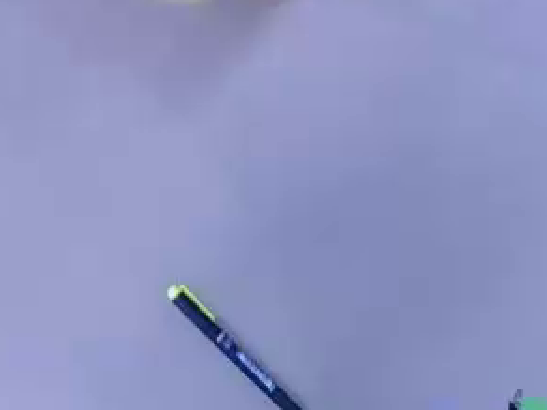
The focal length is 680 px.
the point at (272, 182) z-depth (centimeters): 44.6
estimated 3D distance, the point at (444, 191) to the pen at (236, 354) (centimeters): 17.9
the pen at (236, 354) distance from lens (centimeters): 46.2
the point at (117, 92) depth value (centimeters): 45.2
